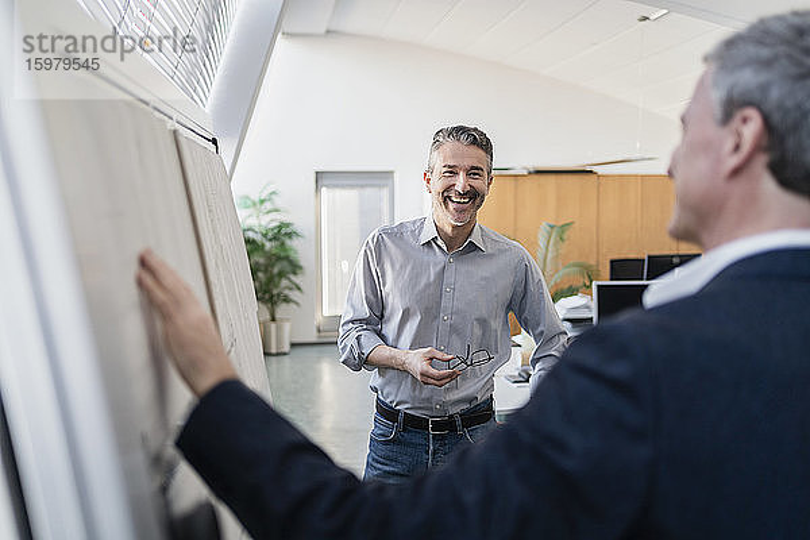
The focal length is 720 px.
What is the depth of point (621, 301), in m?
4.031
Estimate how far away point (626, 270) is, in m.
7.188
